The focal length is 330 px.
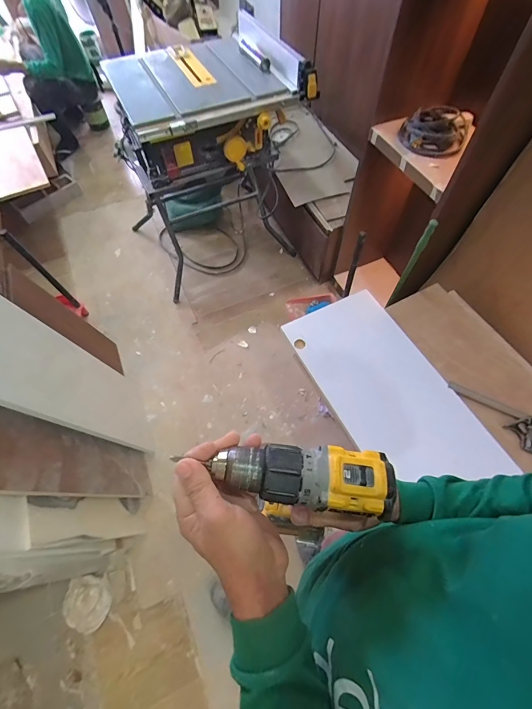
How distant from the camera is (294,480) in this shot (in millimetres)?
309

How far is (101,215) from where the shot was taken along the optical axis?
221.0 centimetres

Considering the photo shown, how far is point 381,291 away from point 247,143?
3.326 feet

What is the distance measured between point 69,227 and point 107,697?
2.39 metres

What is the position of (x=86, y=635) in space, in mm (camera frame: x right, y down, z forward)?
(-625, 979, 1158)

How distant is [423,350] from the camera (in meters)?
1.06

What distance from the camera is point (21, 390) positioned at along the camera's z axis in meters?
0.87

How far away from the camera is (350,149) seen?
1883mm

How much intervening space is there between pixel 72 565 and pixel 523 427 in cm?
143.3

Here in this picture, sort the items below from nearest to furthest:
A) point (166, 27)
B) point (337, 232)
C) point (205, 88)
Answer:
1. point (205, 88)
2. point (337, 232)
3. point (166, 27)

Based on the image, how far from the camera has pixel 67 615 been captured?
1191 millimetres

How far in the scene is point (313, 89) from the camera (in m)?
1.28

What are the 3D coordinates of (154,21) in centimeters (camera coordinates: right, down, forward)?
(-61.6, -183.5, 183.7)

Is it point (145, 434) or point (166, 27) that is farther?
point (166, 27)

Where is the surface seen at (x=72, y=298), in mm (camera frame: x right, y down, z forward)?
(-987, -284, 1695)

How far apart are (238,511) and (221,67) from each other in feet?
5.69

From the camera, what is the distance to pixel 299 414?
1537 millimetres

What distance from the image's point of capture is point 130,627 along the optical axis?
117.8cm

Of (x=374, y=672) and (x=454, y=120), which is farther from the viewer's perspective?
(x=454, y=120)

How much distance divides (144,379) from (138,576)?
2.629ft

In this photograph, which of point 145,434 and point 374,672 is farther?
point 145,434

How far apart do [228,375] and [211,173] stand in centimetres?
93.0

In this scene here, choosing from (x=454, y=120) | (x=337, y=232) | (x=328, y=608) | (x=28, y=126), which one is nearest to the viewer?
(x=328, y=608)
